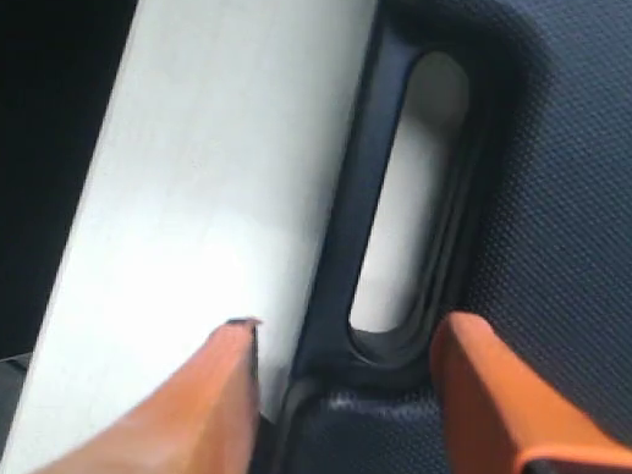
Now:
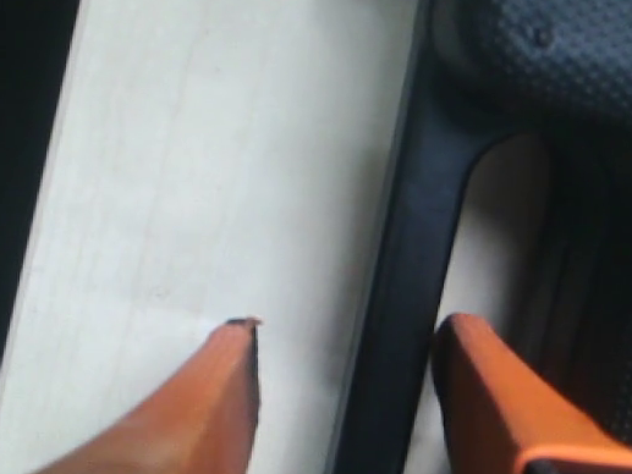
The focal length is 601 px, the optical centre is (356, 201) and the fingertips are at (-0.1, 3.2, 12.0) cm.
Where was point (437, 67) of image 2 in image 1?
[390, 0]
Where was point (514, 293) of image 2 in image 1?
[439, 187]
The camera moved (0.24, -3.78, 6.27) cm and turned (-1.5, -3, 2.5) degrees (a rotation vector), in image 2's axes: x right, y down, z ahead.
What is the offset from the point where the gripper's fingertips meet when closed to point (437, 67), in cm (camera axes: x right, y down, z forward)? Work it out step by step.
Match in image 1: (390, 0)
Lens distortion: small
With the camera's turn undone = (390, 0) rotated by (1.5, 3, -2.5) degrees = (413, -21)
Disparity in y = -21 − 67 = -88 px
Pixels from centre = -21 − 201 = -222 px
Depth = (focal length × move down − pixels from centre × move ahead) ÷ disparity = (601 × (-3.78) − (-222) × 6.27) ÷ (-88) = (-2271.78 − (-1391.94)) ÷ (-88) = -879.84 ÷ (-88) = 10.0 cm
Right of the camera = (x − centre x) × depth ÷ focal length = (437 − 356) × 10.0 ÷ 601 = 1.3 cm
Down from the camera = (y − centre y) × depth ÷ focal length = (67 − 201) × 10.0 ÷ 601 = -2.2 cm
Offset = (right, down, depth) − fingertips = (1.3, -2.2, 10.0) − (-0.1, 3.2, 12.0) = (1.4, -5.4, -2.0) cm
Between the fingers? no
